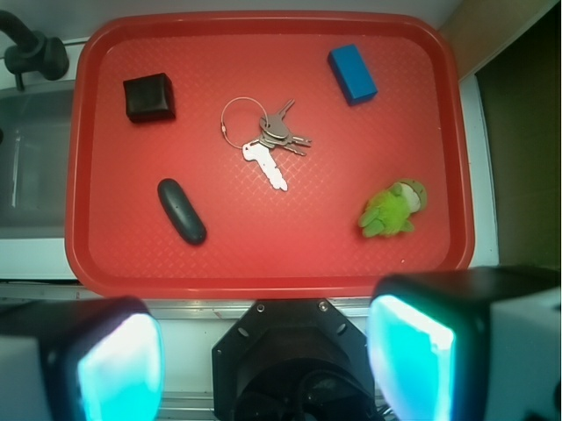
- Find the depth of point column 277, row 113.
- Roughly 11.1 inches.
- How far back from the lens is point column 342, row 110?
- Roughly 11.4 inches.
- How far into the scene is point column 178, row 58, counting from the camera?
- Roughly 11.5 inches.
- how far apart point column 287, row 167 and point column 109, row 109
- Roughly 7.6 inches.
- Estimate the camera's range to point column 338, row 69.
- Roughly 11.2 inches.
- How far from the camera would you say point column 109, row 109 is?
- Roughly 11.4 inches.
